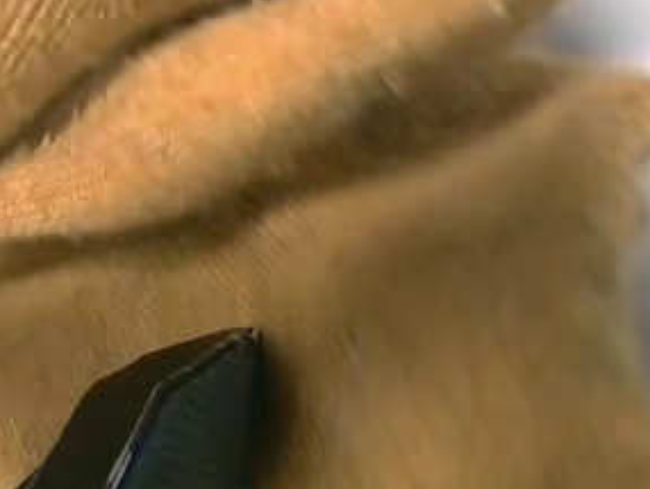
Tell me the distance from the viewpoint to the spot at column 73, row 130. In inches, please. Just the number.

3.7

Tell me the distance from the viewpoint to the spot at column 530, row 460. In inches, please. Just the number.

3.5

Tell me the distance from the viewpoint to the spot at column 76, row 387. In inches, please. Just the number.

3.8

